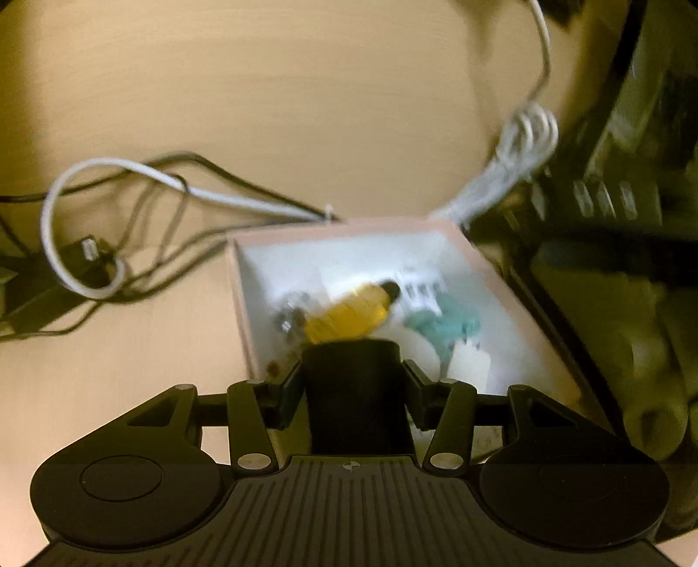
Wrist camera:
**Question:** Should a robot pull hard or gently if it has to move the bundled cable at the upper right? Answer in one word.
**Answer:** Gently

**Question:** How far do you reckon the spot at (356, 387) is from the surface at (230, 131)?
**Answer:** Approximately 21.7 cm.

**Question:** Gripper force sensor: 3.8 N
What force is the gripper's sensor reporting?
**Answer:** The gripper's force sensor is reporting 3.8 N.

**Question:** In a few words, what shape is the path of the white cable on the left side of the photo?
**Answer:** a curved loop

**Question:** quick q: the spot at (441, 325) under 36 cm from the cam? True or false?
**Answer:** True.

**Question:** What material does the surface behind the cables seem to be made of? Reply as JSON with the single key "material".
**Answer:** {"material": "wood"}

